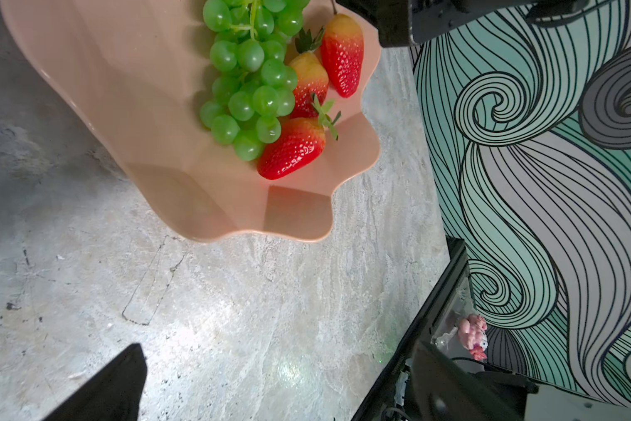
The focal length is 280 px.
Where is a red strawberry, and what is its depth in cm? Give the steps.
Location: (342, 43)
Endpoints: (320, 47), (363, 54)
Size in the image = √((363 − 320)² + (54 − 47)²) = 44 px
Physical size ≈ 3.7 cm
Distance = focal length × physical size / size in the image = 280 × 3.7 / 44 = 23.5 cm
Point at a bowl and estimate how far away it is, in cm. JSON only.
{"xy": [101, 1], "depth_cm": 14.4}
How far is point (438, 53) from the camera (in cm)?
48.0
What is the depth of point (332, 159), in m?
0.236
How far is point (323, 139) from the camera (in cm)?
20.7
